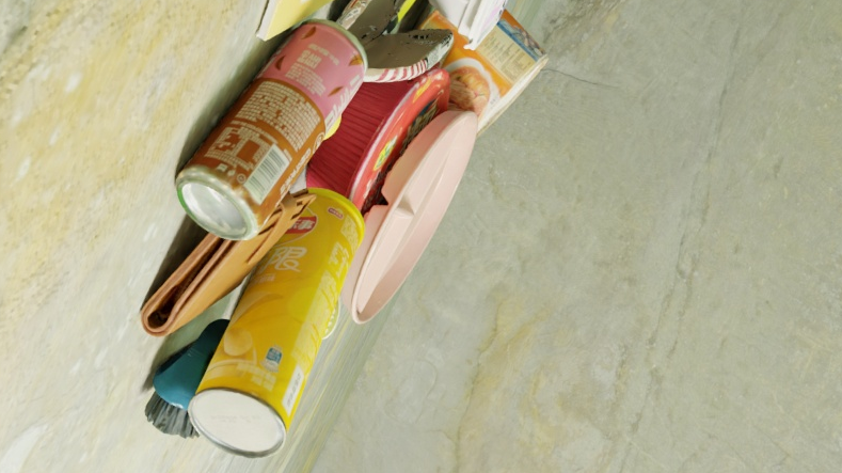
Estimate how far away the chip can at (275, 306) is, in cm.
72.9
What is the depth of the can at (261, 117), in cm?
59.8
